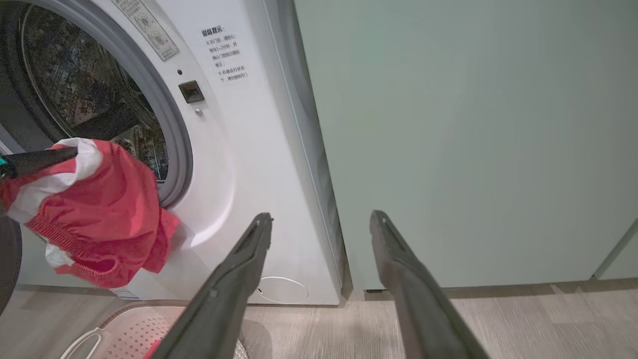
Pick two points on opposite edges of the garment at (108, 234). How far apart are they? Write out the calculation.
Real size: about 18.3 cm
Edge pixels: (59, 163), (135, 273)
Size in the image = sqrt((135 - 59)^2 + (273 - 163)^2) = 134 px
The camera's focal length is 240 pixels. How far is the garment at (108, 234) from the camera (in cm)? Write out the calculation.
Depth = focal length * real size / size in the image = 240 * 18.3 / 134 = 32.8 cm
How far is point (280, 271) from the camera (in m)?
0.46
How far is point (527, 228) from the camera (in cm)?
34.0
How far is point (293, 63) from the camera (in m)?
0.24
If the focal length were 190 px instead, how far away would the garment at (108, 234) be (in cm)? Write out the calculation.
Depth = focal length * real size / size in the image = 190 * 18.3 / 134 = 25.9 cm
